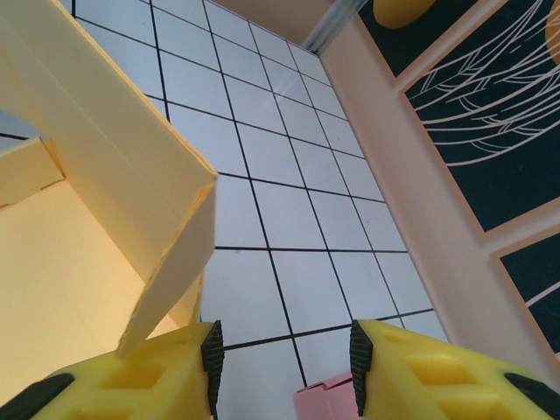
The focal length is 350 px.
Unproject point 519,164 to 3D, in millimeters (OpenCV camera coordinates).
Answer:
(355, -74, 508)

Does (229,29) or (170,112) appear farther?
(229,29)

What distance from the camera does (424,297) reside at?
546mm

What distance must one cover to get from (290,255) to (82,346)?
23.9 centimetres

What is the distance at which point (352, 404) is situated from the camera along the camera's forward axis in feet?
1.005

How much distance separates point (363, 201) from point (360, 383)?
51.3 cm

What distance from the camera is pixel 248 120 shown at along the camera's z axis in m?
0.508

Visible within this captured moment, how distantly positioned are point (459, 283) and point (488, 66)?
355mm

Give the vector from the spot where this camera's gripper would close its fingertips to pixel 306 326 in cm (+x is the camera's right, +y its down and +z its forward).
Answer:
(2.7, 8.8, 28.2)

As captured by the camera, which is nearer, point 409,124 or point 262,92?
point 262,92

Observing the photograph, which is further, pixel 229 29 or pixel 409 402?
pixel 229 29

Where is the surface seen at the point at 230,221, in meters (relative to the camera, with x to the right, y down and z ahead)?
(-0.055, 0.009, 0.388)

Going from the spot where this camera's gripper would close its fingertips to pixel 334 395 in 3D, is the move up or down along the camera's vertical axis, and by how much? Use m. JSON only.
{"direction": "down", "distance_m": 0.125}

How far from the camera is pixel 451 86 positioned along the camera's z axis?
0.598 metres

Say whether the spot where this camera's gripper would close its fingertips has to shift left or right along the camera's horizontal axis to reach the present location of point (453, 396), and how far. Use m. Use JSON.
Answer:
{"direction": "right", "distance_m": 0.027}

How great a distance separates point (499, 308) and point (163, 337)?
0.565 m

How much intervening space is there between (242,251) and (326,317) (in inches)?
4.94

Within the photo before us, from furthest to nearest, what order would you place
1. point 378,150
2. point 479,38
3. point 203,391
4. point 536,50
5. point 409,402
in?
point 378,150
point 479,38
point 536,50
point 203,391
point 409,402

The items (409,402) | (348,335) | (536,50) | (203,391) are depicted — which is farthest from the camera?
(536,50)

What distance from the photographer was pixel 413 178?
24.98 inches

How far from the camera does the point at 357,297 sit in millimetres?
451

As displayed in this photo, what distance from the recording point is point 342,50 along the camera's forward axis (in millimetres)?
801

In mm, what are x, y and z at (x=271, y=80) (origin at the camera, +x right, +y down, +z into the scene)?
(-14, -238, 615)

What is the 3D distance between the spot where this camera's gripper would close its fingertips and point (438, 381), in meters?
0.038

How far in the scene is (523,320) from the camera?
483 millimetres

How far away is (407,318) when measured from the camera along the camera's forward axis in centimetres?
49.1

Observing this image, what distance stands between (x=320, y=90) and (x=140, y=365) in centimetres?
71.6
